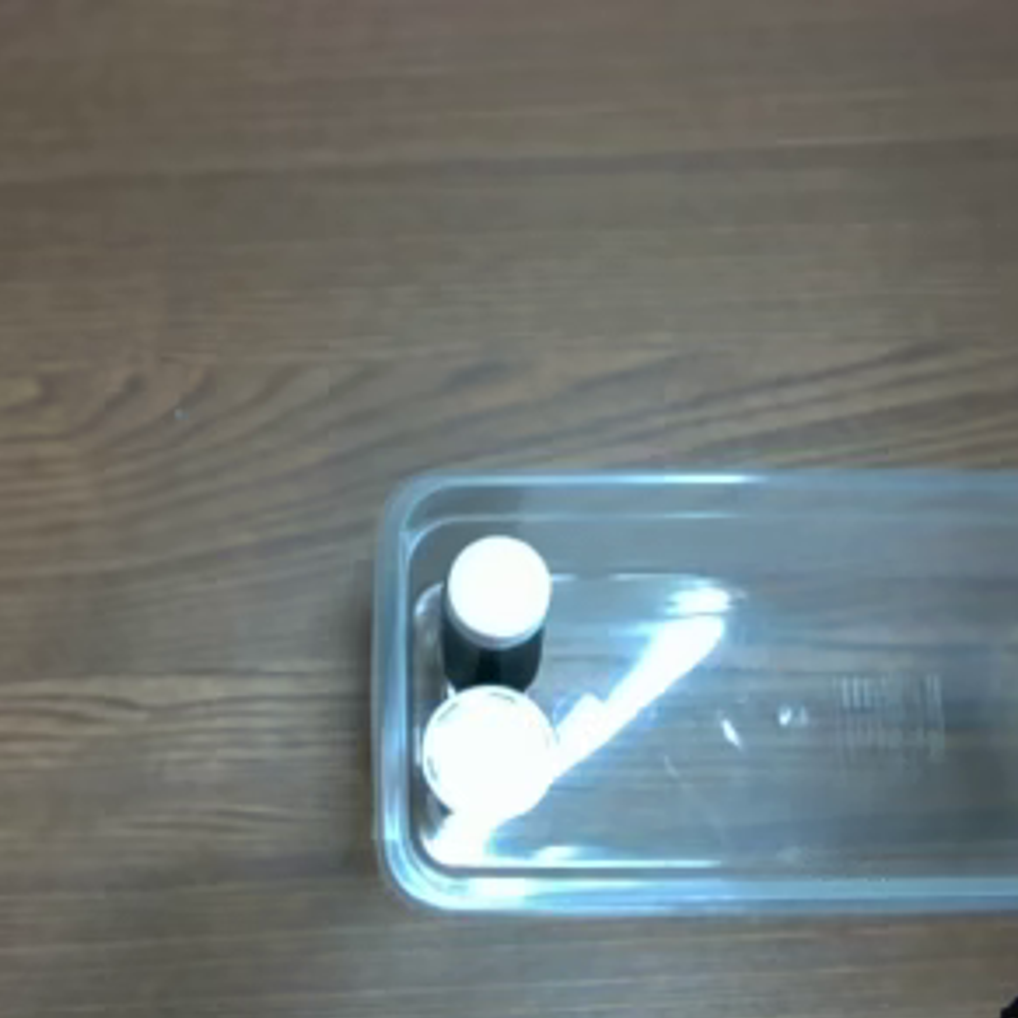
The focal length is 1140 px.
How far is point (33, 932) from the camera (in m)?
0.41
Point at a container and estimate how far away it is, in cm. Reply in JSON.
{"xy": [918, 694], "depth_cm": 44.3}
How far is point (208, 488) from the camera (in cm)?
44.5
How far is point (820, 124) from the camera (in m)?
0.49
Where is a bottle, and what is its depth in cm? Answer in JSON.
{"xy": [498, 575], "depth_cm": 32.3}
